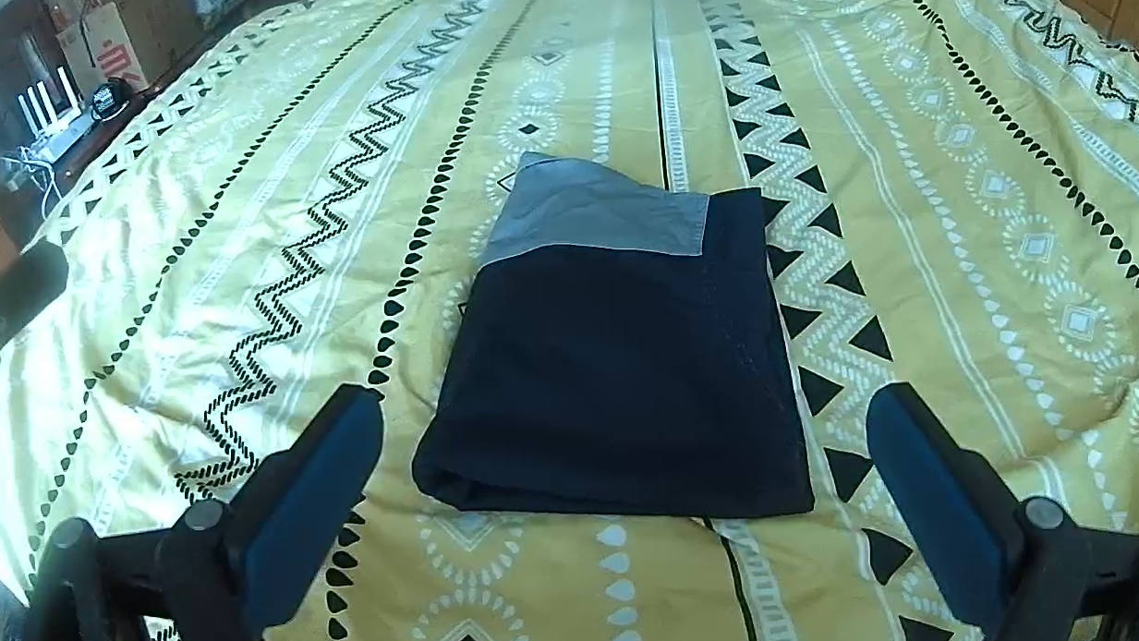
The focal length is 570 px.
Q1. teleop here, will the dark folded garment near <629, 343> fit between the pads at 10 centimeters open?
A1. no

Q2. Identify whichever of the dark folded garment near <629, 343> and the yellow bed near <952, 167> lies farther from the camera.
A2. Out of the dark folded garment near <629, 343> and the yellow bed near <952, 167>, the one further from the camera is the yellow bed.

